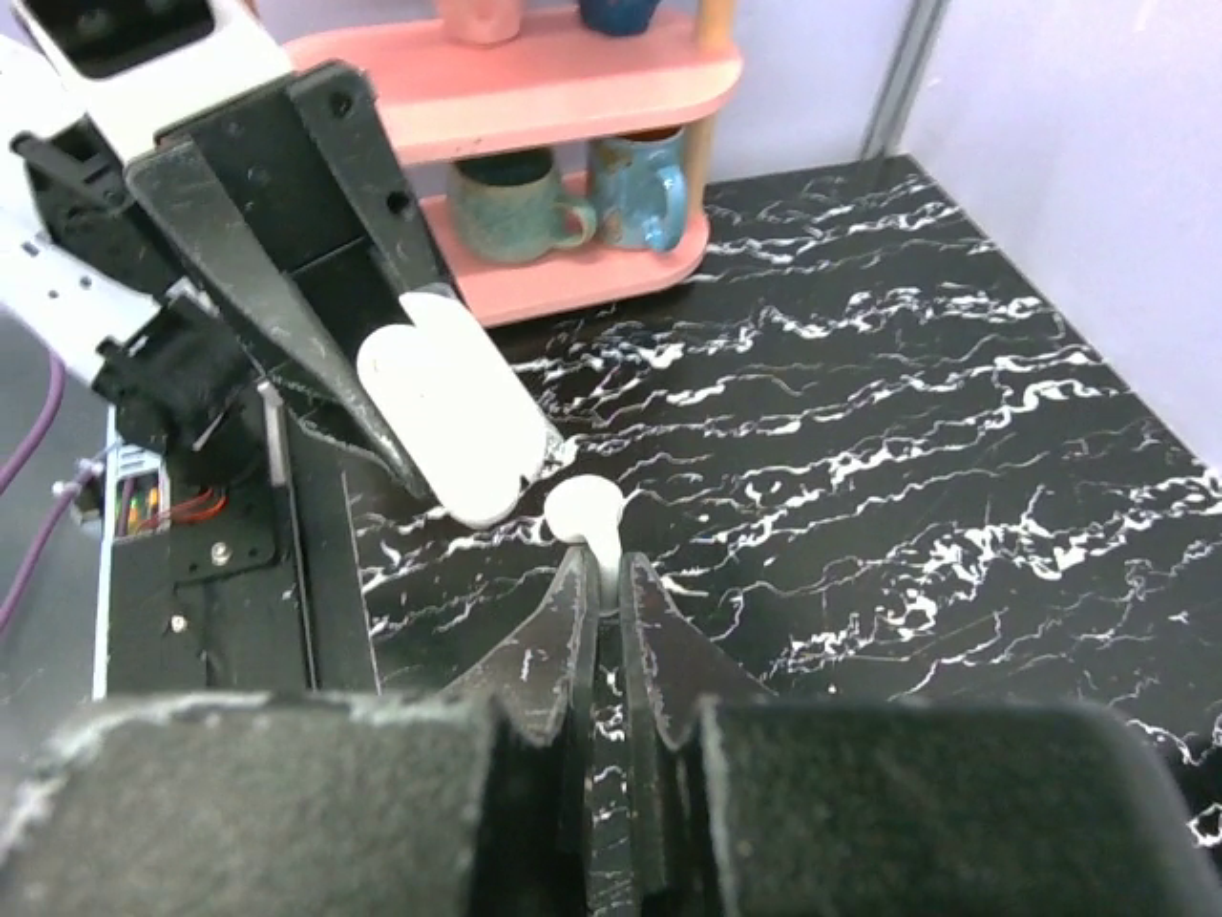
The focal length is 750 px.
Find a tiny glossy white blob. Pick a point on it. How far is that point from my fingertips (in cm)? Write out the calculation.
Where the fingertips would meet: pixel (609, 564), depth ≈ 14.9 cm
Tiny glossy white blob: pixel (583, 507), depth ≈ 14.3 cm
Ahead = object depth − fingertip depth = 14.3 − 14.9 = -0.6 cm
Right of the fingertips ≈ -0.5 cm
Down from the fingertips ≈ -1.2 cm
Total distance = √(ahead² + right² + down²) = √((-0.6)² + (-0.5)² + (-1.2)²) = 1.4 cm
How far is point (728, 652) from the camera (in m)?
0.500
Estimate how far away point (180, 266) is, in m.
0.336
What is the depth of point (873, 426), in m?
0.646
